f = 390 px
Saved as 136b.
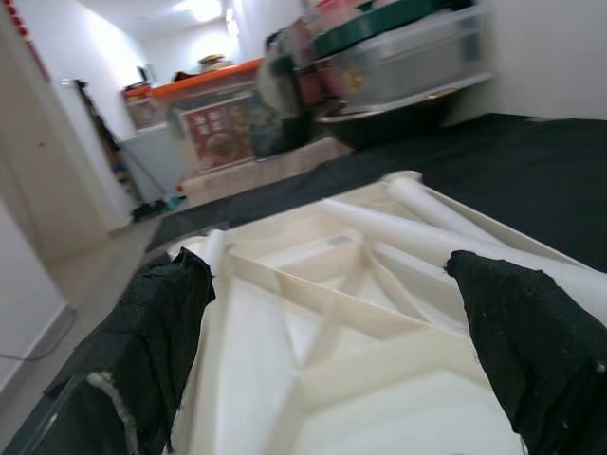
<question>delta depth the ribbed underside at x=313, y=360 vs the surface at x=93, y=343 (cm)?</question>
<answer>22.1 cm.</answer>
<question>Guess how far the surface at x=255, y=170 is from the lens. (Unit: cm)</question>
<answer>122.1 cm.</answer>
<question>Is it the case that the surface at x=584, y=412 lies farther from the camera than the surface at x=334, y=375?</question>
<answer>No.</answer>
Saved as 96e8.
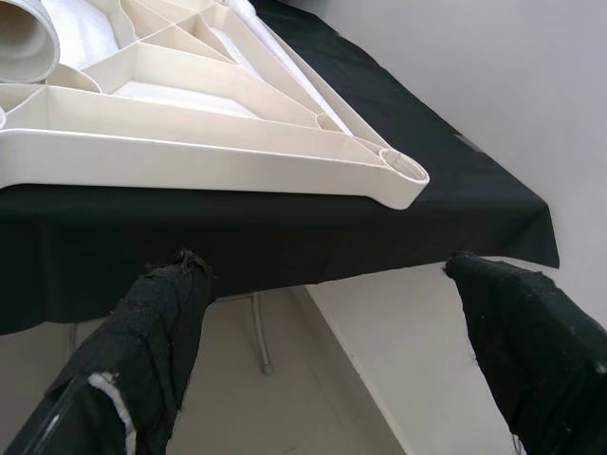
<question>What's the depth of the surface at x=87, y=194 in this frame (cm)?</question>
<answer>20.9 cm.</answer>
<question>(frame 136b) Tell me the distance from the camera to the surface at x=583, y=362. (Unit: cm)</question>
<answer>6.3 cm.</answer>
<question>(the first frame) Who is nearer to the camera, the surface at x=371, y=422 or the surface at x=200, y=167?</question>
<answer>The surface at x=371, y=422.</answer>
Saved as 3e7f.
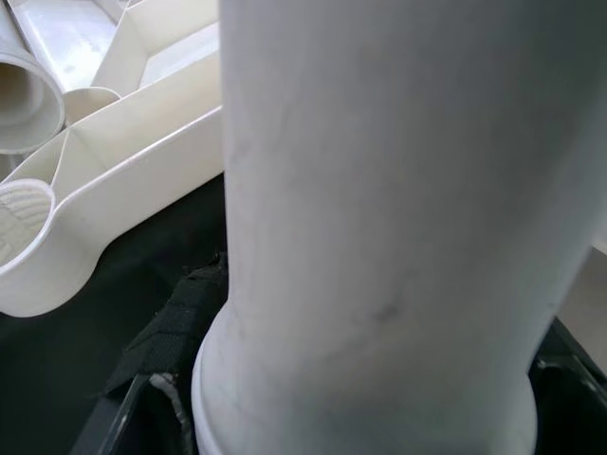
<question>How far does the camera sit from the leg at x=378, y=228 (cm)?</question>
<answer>5.0 cm.</answer>
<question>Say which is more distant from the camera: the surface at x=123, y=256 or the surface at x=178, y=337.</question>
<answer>The surface at x=123, y=256.</answer>
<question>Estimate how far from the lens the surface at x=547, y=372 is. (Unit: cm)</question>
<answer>6.5 cm.</answer>
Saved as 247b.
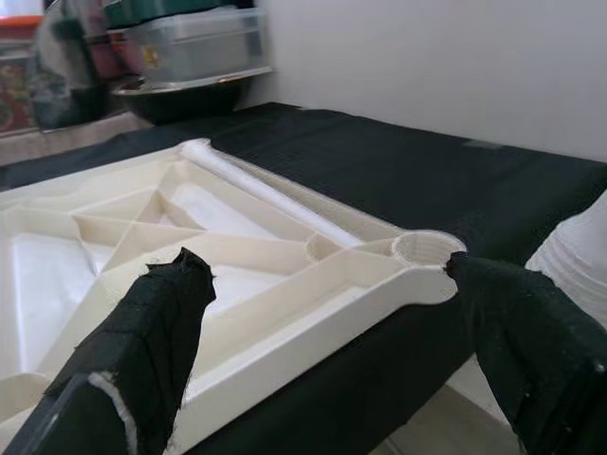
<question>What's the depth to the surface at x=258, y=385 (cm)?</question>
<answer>22.2 cm.</answer>
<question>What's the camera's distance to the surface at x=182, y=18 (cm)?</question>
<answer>87.8 cm.</answer>
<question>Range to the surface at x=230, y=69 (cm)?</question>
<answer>97.7 cm.</answer>
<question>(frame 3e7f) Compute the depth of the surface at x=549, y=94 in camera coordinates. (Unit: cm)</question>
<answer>4.3 cm.</answer>
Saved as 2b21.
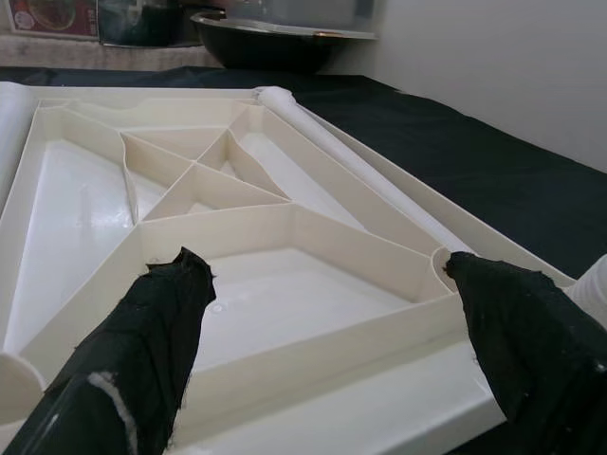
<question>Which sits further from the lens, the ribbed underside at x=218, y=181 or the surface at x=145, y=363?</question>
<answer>The ribbed underside at x=218, y=181.</answer>
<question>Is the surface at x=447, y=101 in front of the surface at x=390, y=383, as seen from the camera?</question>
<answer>No.</answer>
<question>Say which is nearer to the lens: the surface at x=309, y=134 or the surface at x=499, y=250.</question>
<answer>The surface at x=499, y=250.</answer>
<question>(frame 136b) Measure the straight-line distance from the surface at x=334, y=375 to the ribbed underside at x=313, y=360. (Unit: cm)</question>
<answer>2.0 cm.</answer>
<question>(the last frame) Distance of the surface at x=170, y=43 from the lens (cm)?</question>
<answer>108.4 cm.</answer>
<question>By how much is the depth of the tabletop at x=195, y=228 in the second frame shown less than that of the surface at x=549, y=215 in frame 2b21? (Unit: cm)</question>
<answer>13.6 cm.</answer>
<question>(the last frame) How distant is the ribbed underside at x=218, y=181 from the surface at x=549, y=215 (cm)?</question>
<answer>31.9 cm.</answer>
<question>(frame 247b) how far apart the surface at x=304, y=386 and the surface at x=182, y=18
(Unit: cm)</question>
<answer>90.4 cm.</answer>
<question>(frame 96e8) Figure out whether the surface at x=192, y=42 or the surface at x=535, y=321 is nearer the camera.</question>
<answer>The surface at x=535, y=321.</answer>
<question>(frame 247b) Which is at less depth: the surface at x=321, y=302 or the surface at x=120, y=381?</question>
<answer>The surface at x=120, y=381.</answer>
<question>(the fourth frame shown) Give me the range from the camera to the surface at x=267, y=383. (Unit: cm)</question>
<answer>22.5 cm.</answer>
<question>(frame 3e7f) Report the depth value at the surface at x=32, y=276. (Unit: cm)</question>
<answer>16.4 cm.</answer>
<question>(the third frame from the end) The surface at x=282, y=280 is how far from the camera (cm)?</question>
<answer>5.8 cm.</answer>
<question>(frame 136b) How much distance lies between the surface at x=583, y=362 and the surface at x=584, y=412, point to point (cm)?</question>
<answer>0.8 cm.</answer>
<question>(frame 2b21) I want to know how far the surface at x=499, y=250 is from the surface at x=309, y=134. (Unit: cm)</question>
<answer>23.1 cm.</answer>
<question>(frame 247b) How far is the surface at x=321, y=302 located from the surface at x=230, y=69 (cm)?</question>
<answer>85.5 cm.</answer>
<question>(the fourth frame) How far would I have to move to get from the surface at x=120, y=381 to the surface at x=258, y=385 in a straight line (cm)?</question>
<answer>17.5 cm.</answer>
